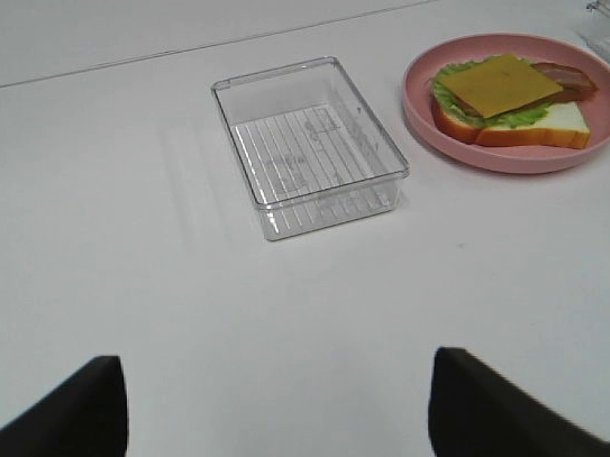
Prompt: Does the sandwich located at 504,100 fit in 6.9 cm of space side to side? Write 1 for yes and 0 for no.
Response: 0

